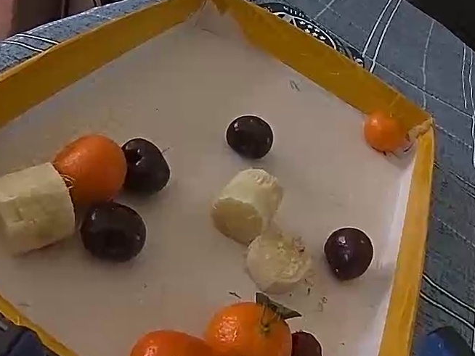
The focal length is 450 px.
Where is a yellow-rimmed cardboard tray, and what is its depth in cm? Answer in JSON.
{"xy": [168, 72], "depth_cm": 31.5}
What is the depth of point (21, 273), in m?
0.18
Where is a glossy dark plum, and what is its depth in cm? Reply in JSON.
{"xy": [147, 170], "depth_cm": 22.1}
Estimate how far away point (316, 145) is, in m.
0.33
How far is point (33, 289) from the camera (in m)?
0.18
